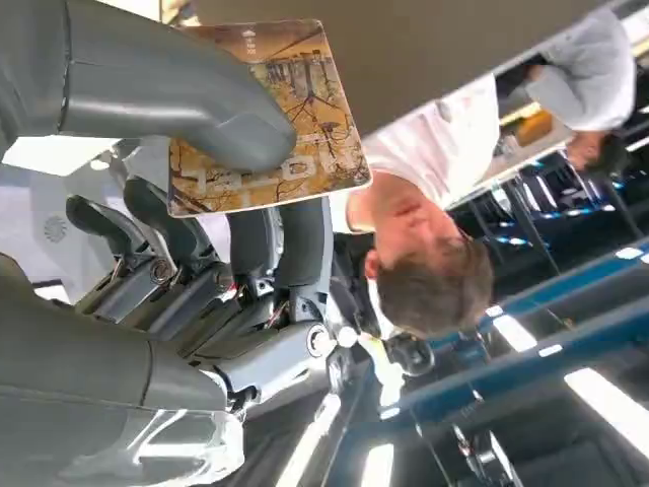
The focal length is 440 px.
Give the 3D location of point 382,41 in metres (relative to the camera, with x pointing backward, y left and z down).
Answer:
(-0.316, -0.041, -0.144)

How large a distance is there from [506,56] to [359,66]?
0.314 feet

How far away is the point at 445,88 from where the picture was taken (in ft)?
0.98

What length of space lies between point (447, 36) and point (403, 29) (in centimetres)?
3.1

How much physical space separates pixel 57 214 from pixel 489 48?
144.3 centimetres

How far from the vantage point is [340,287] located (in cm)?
201.6

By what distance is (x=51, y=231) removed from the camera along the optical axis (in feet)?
4.44

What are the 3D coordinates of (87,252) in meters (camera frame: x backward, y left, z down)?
(-1.329, 0.751, 0.027)

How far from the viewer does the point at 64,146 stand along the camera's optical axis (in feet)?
1.84

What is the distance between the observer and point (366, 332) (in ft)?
6.62

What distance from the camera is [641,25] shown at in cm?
201.7

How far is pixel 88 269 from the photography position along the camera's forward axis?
132.8 centimetres

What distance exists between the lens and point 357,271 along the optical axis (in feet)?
6.61

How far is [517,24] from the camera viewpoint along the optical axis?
0.29 metres

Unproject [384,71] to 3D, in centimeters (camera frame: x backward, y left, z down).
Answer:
(-31.1, -4.1, -12.0)
